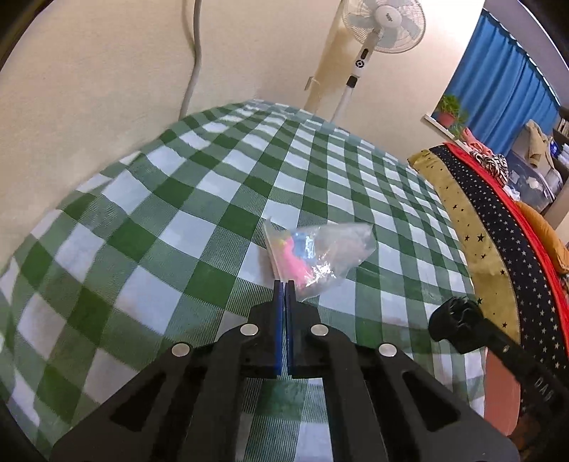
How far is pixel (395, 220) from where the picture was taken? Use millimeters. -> About 260 millimeters.
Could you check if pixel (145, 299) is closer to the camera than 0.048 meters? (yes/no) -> No.
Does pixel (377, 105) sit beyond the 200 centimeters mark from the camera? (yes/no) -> No.
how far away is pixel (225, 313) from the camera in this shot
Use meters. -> About 0.123 meters.
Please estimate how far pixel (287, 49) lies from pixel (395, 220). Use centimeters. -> About 54.1 centimeters.
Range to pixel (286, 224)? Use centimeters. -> About 18.8 centimeters.
